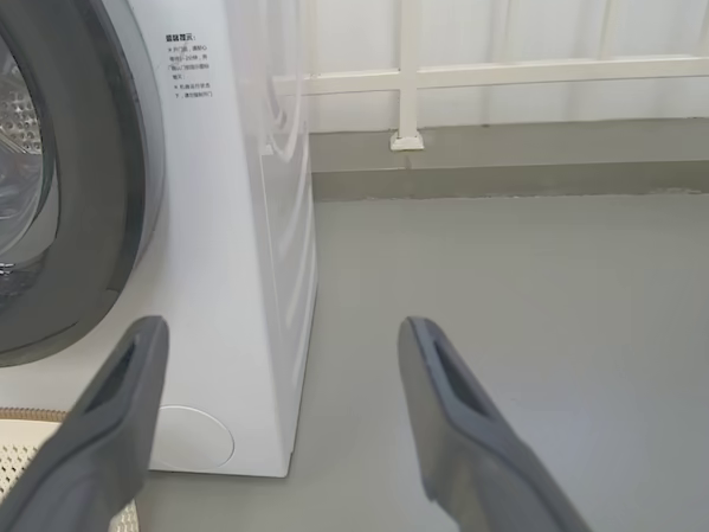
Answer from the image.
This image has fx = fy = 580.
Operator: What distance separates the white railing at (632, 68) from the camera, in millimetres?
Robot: 1108 mm
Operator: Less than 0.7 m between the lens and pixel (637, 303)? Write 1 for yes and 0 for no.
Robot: 0
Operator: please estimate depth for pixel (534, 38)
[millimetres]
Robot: 1108 mm
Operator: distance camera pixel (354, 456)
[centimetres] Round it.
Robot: 66 cm
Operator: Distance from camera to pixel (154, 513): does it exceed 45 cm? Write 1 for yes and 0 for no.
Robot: 1
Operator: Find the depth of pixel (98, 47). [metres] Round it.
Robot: 0.33 m
